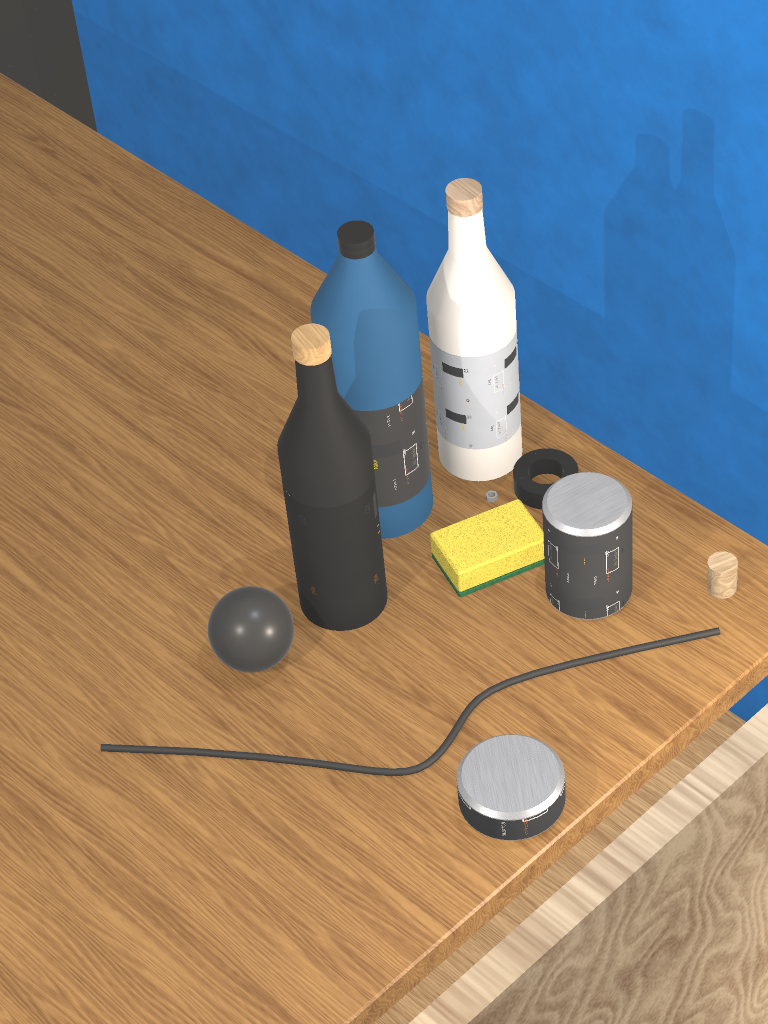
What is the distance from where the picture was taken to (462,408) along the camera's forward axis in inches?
83.53

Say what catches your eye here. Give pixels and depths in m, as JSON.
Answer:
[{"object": "cylinder", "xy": [722, 575], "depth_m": 2.042}, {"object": "bottle", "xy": [380, 372], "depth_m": 2.002}]

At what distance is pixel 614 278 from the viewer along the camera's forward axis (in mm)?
2600

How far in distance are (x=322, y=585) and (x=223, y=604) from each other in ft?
0.28

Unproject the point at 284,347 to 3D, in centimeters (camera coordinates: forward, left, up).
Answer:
(232.9, 9.5, 15.8)

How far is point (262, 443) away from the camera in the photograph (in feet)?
7.34

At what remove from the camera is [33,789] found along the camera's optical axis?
1.97 metres

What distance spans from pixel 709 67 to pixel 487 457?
45.2 centimetres

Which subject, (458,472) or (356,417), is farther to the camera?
(458,472)

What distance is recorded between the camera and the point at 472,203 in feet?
6.52

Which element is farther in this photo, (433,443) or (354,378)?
(433,443)

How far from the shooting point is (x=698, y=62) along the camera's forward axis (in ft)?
7.57

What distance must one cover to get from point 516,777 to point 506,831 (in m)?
0.04

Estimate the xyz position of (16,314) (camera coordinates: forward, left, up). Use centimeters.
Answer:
(239.3, 36.2, 19.4)

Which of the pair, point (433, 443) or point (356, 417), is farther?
point (433, 443)

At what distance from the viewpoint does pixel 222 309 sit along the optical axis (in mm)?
2375

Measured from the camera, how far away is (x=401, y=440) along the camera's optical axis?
2064mm

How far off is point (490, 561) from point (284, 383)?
33.1 cm
